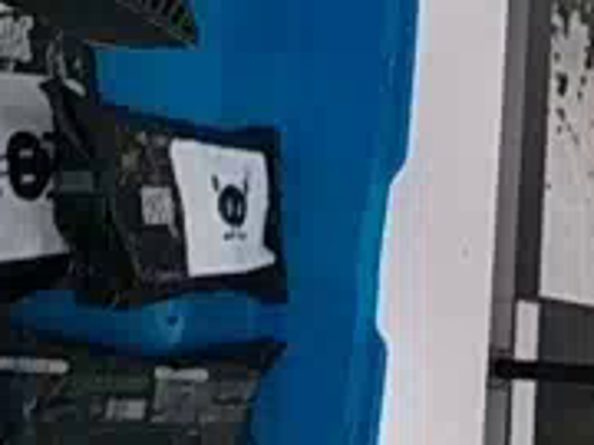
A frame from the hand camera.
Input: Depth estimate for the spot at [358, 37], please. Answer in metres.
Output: 0.371 m
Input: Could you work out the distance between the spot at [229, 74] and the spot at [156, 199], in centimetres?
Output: 11.0 cm
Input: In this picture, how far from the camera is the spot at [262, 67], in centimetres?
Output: 38.9 cm
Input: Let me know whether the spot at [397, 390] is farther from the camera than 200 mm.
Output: Yes
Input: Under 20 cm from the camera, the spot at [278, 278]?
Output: No
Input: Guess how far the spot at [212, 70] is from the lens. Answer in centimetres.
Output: 37.3 cm
